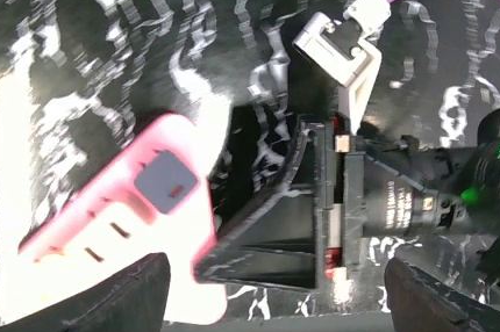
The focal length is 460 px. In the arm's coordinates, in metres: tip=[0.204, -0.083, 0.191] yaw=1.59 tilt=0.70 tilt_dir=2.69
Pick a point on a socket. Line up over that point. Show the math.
Socket: pixel (114, 226)
Where the gripper would land: (187, 167)
Offset right in the image: about -0.049 m
Offset up in the image: about -0.023 m
Image right, in the arm's axes = (cos(yaw), sin(yaw)) = (cos(1.59), sin(1.59)) = (-0.019, 1.000)
Image up, in the arm's axes = (-sin(yaw), cos(yaw)) = (-1.000, -0.019)
Move = offset right * image right + offset up * image up = -0.049 * (-0.019, 1.000) + (-0.023) * (-1.000, -0.019) = (0.024, -0.049) m
Goal = tip + move = (0.204, -0.083) + (0.024, -0.049) = (0.228, -0.132) m
Distance to move = sqrt(0.024^2 + (-0.049)^2) = 0.055 m
Lined up before the move (within 0.02 m)? 0.055 >= 0.02, so no
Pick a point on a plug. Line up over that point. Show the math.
Plug: pixel (355, 62)
Where the gripper would land: (187, 167)
Offset right in the image: about 0.083 m
Offset up in the image: about 0.069 m
Image right, in the arm's axes = (cos(yaw), sin(yaw)) = (cos(1.59), sin(1.59)) = (-0.019, 1.000)
Image up, in the arm's axes = (-sin(yaw), cos(yaw)) = (-1.000, -0.019)
Move = offset right * image right + offset up * image up = 0.083 * (-0.019, 1.000) + 0.069 * (-1.000, -0.019) = (-0.071, 0.082) m
Goal = tip + move = (0.204, -0.083) + (-0.071, 0.082) = (0.133, -0.001) m
Distance to move = sqrt((-0.071)^2 + 0.082^2) = 0.108 m
Lined up before the move (within 0.02 m)? 0.108 >= 0.02, so no
